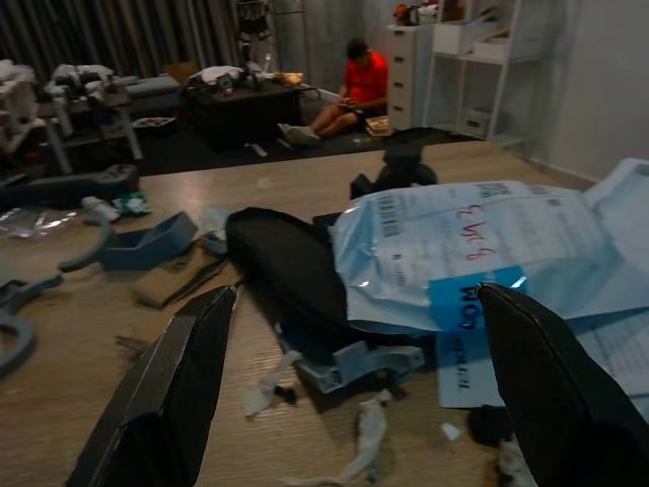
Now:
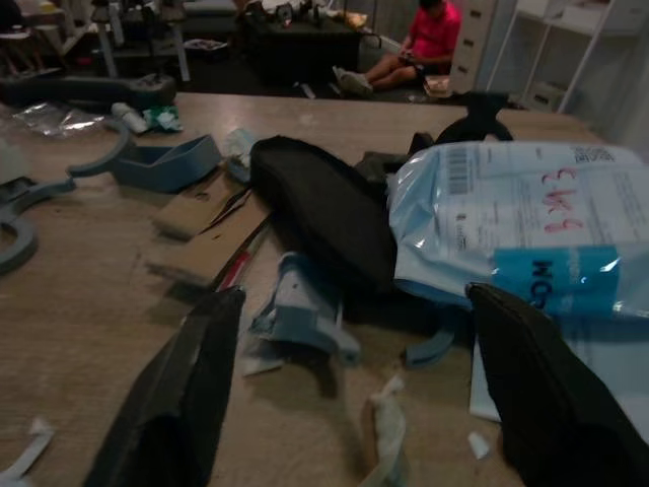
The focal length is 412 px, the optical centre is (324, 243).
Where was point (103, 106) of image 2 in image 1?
[73, 201]
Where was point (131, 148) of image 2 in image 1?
[112, 236]
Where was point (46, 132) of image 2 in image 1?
[23, 235]
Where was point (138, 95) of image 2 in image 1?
[106, 188]
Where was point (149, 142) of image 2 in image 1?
[124, 228]
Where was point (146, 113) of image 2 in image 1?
[116, 202]
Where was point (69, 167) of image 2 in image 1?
[59, 264]
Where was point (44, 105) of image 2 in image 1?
[16, 210]
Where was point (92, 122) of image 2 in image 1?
[67, 218]
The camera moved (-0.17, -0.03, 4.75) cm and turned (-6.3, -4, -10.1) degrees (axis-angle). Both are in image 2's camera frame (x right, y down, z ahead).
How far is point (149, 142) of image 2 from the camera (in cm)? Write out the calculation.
In image 1: (124, 228)
Lens distortion: small
Without the rotation = (124, 228) rotated by (6.3, 4, 10.1) degrees = (165, 152)
Disparity in x = 165 - 149 = 16 px
Pixels from centre = 165 - 324 = -159 px
Depth = (focal length × move right - pixels from centre × move ahead) / disparity = (412 × (-0.17) - (-159) × 4.75) / 16 = (-70.04 - (-755.25)) / 16 = 685.21 / 16 = 42.8 cm
